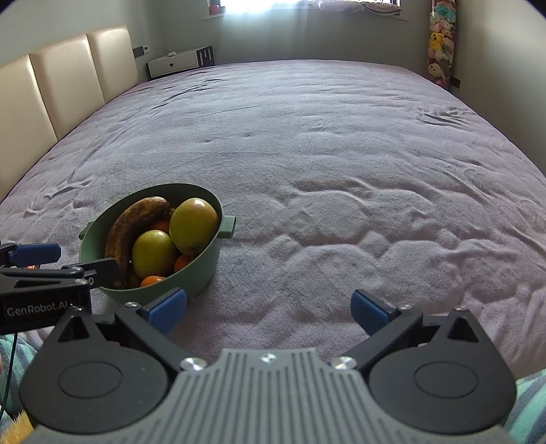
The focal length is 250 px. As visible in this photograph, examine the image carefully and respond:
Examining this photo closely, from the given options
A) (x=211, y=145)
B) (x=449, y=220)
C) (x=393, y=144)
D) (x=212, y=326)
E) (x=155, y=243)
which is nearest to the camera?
(x=212, y=326)

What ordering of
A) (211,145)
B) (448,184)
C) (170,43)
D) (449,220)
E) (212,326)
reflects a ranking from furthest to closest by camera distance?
(170,43) → (211,145) → (448,184) → (449,220) → (212,326)

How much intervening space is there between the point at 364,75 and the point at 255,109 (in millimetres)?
698

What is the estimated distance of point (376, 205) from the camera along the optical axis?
380 mm

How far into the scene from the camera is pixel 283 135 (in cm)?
57.3

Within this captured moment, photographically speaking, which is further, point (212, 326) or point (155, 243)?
point (155, 243)

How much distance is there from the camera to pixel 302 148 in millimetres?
520

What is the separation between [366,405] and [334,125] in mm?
644

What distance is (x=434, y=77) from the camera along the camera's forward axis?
1696mm

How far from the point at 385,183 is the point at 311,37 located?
210.8 centimetres

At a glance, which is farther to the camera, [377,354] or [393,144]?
[393,144]

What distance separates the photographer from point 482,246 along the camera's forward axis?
0.983 ft

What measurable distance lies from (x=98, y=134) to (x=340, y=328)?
1.079 meters

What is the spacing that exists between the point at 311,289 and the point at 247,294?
76mm

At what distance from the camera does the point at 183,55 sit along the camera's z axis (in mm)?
1651

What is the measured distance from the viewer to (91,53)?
0.964 meters

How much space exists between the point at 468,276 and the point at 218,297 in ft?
1.113

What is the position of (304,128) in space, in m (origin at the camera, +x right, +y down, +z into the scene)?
(0.086, -0.252, 0.596)

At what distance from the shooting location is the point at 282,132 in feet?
1.920

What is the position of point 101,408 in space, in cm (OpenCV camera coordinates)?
(-3.6, 3.8, 3.5)

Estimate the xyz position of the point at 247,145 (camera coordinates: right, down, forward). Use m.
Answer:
(-0.049, -0.190, 0.556)

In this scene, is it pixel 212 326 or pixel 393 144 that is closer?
pixel 212 326

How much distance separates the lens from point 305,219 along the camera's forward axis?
0.377m
